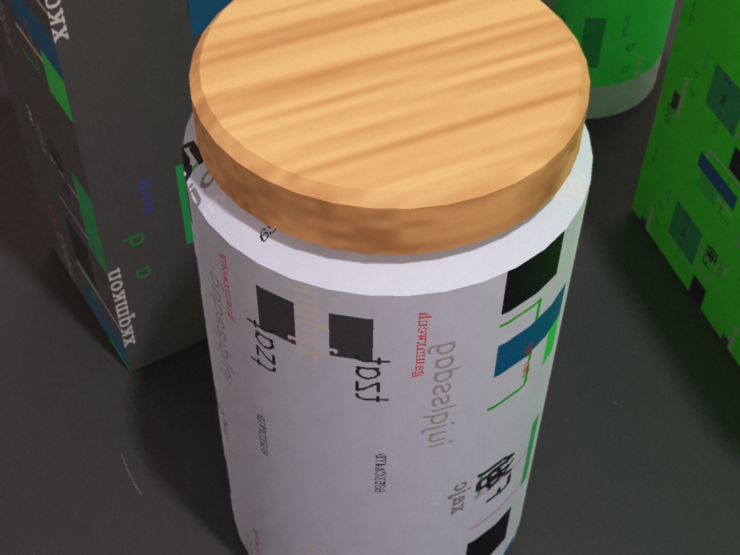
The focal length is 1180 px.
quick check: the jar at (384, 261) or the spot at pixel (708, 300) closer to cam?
the jar at (384, 261)
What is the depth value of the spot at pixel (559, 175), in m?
0.207 m
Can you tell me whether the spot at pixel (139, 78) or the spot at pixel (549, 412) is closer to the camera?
the spot at pixel (139, 78)
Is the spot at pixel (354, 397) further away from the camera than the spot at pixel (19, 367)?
no
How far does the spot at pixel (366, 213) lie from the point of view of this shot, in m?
0.193 m
